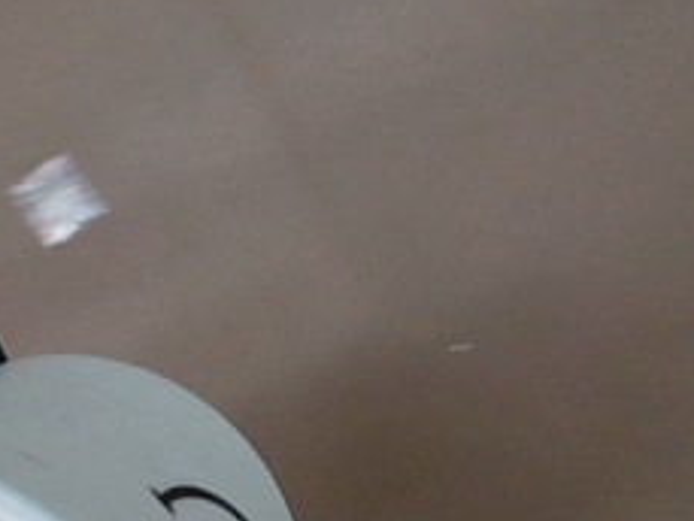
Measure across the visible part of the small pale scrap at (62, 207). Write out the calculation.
Physical size ~ 3.2 cm
Endpoints: (33, 169), (81, 232)
Size in pixels = sqrt((81 - 33)**2 + (232 - 169)**2) = 79 px
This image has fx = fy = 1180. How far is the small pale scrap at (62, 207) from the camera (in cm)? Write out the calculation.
Distance = focal length * physical size / size in pixels = 1180 * 3.2 / 79 = 47.8 cm
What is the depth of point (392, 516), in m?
0.478
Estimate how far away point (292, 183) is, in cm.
46.9
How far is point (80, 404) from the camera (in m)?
0.167
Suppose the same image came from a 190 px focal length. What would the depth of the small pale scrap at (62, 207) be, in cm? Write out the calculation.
Distance = focal length * physical size / size in pixels = 190 * 3.2 / 79 = 7.7 cm
